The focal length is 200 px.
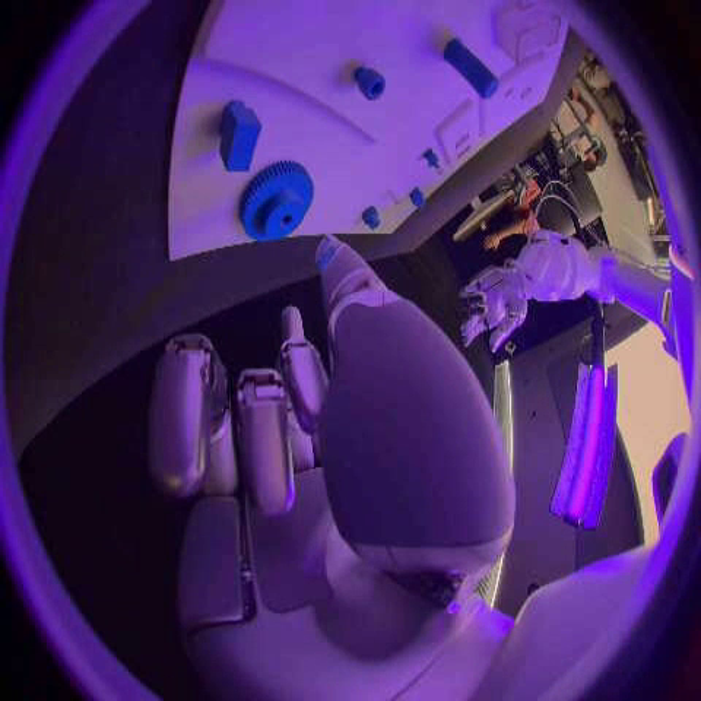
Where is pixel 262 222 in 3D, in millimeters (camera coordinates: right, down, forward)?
(-63, -78, 131)

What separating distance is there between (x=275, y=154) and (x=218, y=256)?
9.3cm

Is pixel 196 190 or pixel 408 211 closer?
pixel 196 190

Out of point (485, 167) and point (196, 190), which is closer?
point (196, 190)

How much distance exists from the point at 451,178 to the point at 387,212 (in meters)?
0.163

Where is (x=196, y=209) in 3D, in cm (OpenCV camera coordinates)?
(-9.7, -7.4, 9.5)

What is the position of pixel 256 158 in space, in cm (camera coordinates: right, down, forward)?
(-5.6, -9.7, 9.5)

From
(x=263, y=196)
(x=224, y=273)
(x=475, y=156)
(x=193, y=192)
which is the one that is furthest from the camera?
(x=475, y=156)

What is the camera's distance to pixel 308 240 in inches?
9.31

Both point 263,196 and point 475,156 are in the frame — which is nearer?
point 263,196

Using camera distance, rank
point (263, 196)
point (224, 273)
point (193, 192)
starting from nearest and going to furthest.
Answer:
point (193, 192) → point (263, 196) → point (224, 273)

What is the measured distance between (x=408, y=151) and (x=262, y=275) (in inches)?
8.45

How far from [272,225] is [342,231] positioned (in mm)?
150

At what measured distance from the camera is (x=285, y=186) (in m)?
0.120

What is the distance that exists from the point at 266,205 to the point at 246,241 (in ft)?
0.159

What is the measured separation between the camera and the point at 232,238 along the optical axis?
144 mm

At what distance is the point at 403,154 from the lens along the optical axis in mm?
172

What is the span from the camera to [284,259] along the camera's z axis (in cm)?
24.0

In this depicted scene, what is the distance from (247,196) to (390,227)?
0.312m

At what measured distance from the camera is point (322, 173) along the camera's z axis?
5.62 inches

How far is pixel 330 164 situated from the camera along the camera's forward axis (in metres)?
0.139

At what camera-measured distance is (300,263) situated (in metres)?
0.281

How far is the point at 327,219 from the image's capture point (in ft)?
0.709
